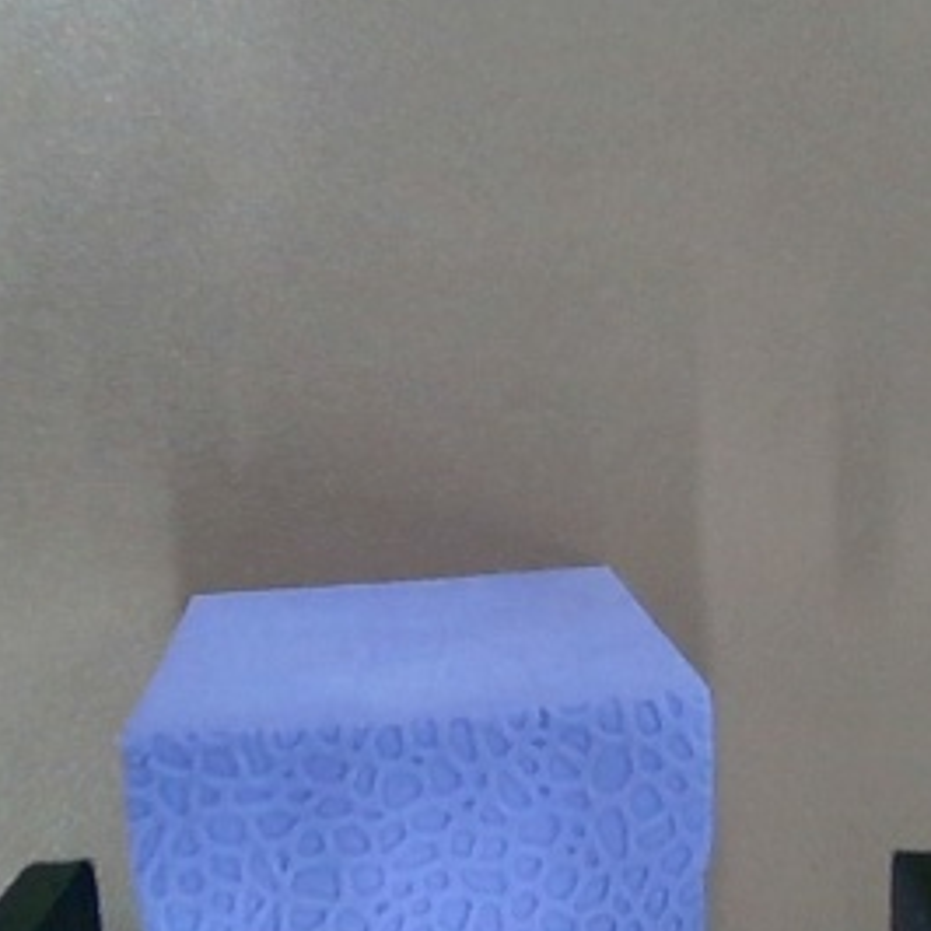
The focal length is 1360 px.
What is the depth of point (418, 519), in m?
0.20
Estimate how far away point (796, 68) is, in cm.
19.7
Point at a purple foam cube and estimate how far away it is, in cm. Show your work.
Position in the image: (418, 803)
Opposite edges: (142, 909), (702, 892)
Apparent size = √((702 − 142)² + (909 − 892)²) = 560 px
Physical size ≈ 5.6 cm
Depth = focal length × physical size / apparent size = 1360 × 5.6 / 560 = 13.6 cm
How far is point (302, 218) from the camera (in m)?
0.19
